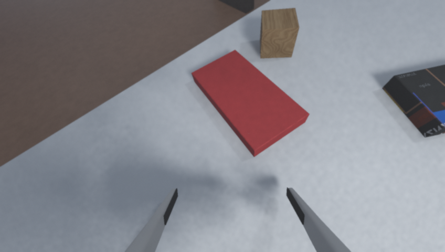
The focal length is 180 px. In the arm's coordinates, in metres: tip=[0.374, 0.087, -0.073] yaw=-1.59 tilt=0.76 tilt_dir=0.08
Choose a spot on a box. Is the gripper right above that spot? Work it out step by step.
Box: pixel (249, 101)
Spot straight below the gripper: (233, 195)
Error right in the image ≈ 0.026 m
Error up in the image ≈ 0.107 m
Image right, in the arm's axes = (cos(yaw), sin(yaw)) = (cos(-1.59), sin(-1.59)) = (-0.019, -1.000)
Image up, in the arm's axes = (-sin(yaw), cos(yaw)) = (1.000, -0.019)
Move = error right * image right + error up * image up = 0.026 * (-0.019, -1.000) + 0.107 * (1.000, -0.019) = (0.107, -0.028) m
New position = tip + move = (0.374, 0.087) + (0.107, -0.028) = (0.481, 0.059) m
Distance to move = sqrt(0.107^2 + (-0.028)^2) = 0.111 m
Lined up (within 0.02 m)? 0.111 >= 0.02, so no
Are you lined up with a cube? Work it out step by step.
Cube: pixel (278, 33)
Spot straight below the gripper: (233, 195)
Error right in the image ≈ 0.073 m
Error up in the image ≈ 0.205 m
Image right, in the arm's axes = (cos(yaw), sin(yaw)) = (cos(-1.59), sin(-1.59)) = (-0.019, -1.000)
Image up, in the arm's axes = (-sin(yaw), cos(yaw)) = (1.000, -0.019)
Move = error right * image right + error up * image up = 0.073 * (-0.019, -1.000) + 0.205 * (1.000, -0.019) = (0.204, -0.077) m
New position = tip + move = (0.374, 0.087) + (0.204, -0.077) = (0.578, 0.010) m
Distance to move = sqrt(0.204^2 + (-0.077)^2) = 0.218 m
Lined up (within 0.02 m)? 0.218 >= 0.02, so no
